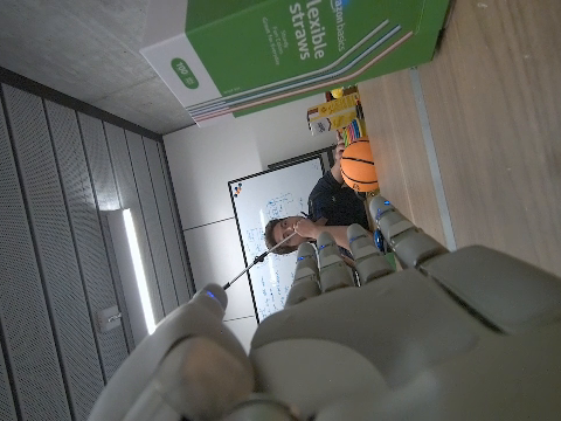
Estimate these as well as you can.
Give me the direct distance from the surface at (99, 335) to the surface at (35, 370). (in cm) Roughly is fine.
Approx. 33 cm
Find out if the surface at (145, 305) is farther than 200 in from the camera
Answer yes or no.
No
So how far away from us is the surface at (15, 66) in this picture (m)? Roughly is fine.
Approx. 1.35 m
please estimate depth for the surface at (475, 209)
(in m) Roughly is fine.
Approx. 0.19 m
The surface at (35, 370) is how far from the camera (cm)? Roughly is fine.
Approx. 116 cm
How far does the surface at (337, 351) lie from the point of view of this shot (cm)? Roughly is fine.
Approx. 5 cm
